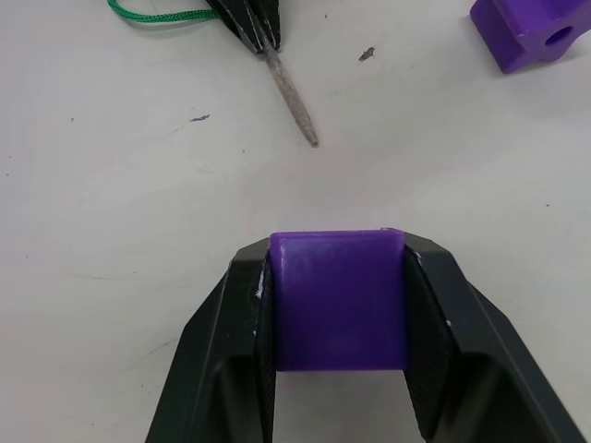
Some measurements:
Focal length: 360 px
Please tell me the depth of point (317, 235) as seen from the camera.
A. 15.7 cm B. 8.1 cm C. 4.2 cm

B

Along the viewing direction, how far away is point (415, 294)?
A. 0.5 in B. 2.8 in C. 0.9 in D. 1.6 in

B

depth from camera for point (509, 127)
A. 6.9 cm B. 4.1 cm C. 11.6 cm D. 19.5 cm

C

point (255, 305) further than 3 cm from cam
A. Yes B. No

A

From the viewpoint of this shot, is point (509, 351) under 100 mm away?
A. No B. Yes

B

